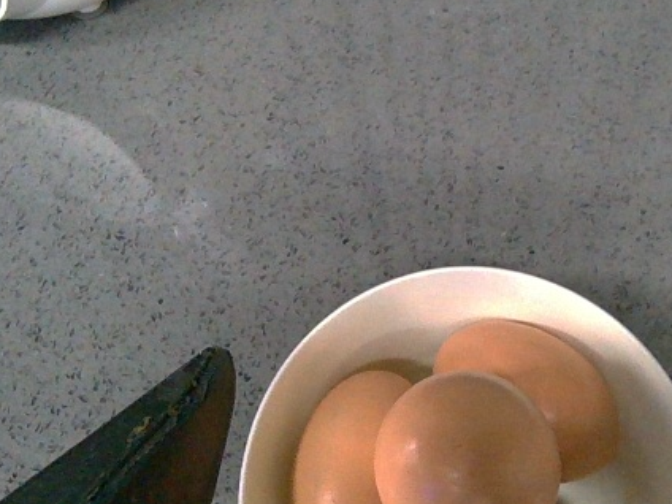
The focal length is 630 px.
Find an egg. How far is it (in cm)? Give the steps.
Pixel: (522, 354)
Opposite edges: (465, 326), (616, 455)
Size in pixels = √((616 − 465)² + (455 − 326)²) = 199 px
Actual size ≈ 5.6 cm
Depth = focal length × actual size / size in pixels = 630 × 5.6 / 199 = 17.7 cm
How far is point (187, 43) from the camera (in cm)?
32.1
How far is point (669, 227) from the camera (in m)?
0.252
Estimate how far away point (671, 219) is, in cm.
25.4
